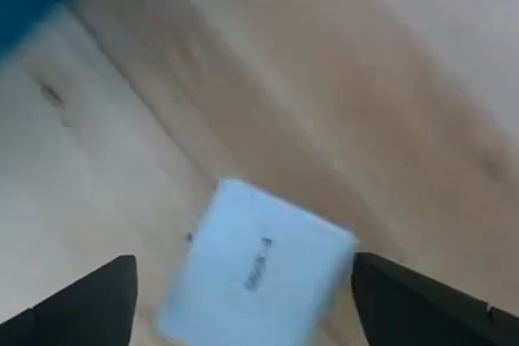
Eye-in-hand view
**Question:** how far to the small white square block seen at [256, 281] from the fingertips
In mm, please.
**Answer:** 15 millimeters

